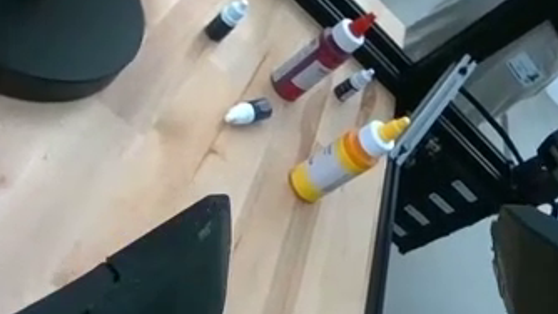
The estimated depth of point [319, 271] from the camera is 45 centimeters.
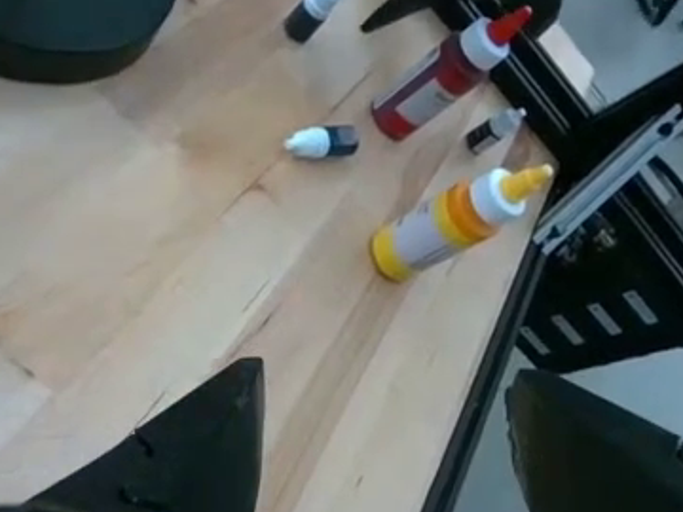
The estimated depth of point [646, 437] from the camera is 8 centimeters.
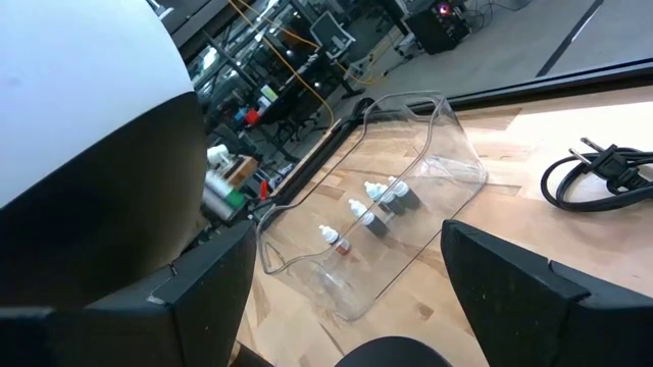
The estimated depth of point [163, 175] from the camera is 12 centimeters.
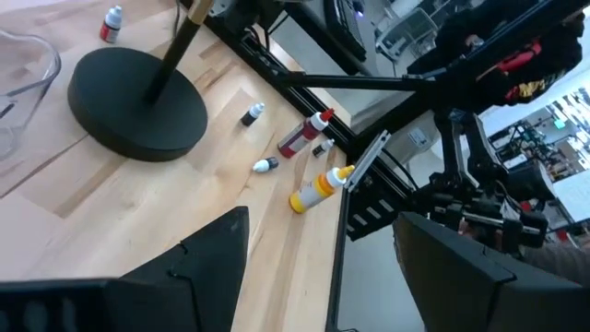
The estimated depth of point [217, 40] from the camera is 57 centimeters.
